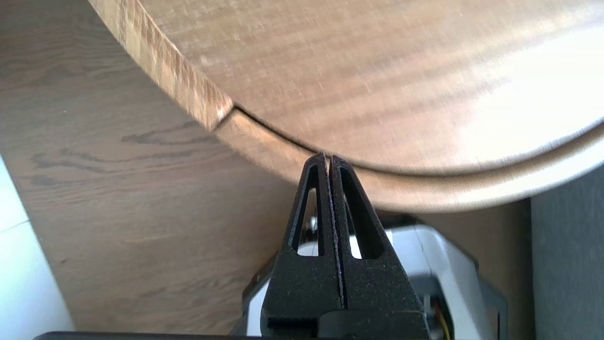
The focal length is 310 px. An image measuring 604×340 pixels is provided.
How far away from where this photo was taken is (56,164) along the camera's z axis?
727mm

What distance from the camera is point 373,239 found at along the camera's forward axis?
0.305 ft

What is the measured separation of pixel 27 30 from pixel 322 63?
814 mm

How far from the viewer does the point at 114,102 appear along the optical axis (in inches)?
27.84

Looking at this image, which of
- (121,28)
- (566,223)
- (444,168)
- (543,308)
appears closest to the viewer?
(121,28)

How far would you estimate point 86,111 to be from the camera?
70.5 cm

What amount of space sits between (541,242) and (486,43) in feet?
2.52

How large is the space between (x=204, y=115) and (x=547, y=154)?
20.7 centimetres

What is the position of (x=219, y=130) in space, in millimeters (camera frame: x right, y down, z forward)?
(-45, -24, 166)

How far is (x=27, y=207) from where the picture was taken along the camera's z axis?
2.447 ft

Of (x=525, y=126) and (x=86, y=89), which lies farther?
(x=86, y=89)

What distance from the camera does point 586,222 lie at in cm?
59.6

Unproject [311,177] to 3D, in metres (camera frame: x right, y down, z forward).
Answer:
(0.003, 0.001, 0.122)

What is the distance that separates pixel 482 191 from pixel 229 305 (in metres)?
0.84

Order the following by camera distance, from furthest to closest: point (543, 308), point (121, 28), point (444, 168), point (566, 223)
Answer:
point (543, 308), point (566, 223), point (444, 168), point (121, 28)

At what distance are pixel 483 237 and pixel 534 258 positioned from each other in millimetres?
123

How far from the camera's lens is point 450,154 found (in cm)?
18.5

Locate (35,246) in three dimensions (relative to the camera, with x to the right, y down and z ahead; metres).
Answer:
(-0.665, 0.180, 0.756)

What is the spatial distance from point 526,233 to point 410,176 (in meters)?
0.82

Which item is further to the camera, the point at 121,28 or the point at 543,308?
the point at 543,308

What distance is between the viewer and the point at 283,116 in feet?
0.57

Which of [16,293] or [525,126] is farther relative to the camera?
[16,293]

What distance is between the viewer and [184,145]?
0.75 metres
